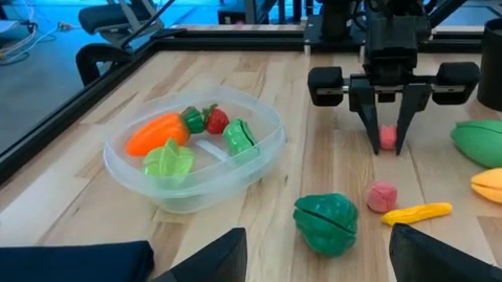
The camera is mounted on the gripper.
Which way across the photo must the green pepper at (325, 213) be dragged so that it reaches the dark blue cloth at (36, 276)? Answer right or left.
Left
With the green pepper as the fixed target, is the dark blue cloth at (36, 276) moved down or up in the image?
Up
